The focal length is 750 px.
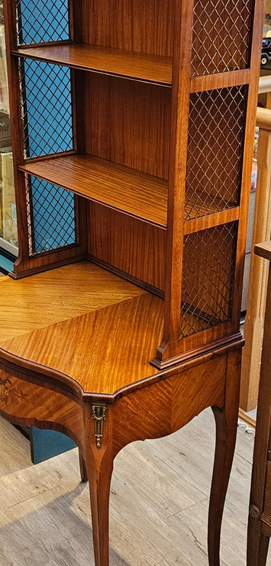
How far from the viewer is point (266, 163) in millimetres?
2411

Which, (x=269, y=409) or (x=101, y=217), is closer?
(x=269, y=409)

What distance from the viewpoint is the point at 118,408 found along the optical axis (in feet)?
5.04

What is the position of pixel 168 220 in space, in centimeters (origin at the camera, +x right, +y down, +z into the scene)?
(6, -12, 148)

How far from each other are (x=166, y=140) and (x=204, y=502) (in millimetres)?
1147

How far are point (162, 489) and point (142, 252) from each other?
2.75 feet

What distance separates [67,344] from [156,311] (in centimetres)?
27

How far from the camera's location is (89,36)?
1.94 m

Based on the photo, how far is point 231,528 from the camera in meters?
2.21

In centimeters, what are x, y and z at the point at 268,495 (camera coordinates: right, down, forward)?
(32, 51, 181)

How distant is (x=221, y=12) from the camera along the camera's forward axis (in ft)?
4.89

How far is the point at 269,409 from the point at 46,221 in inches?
37.3

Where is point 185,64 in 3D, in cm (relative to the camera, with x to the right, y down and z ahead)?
(9, -39, 136)

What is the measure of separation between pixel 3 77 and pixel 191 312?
3.70ft

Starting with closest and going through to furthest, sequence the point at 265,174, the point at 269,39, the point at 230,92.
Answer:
the point at 230,92
the point at 265,174
the point at 269,39

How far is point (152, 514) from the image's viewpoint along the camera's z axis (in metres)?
2.26

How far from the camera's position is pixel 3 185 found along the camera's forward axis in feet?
8.50

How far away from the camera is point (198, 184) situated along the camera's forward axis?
65.8 inches

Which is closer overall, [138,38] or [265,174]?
[138,38]

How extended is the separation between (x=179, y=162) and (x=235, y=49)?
276 mm

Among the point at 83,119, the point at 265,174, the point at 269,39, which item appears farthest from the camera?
the point at 269,39

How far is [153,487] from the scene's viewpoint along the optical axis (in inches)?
93.4
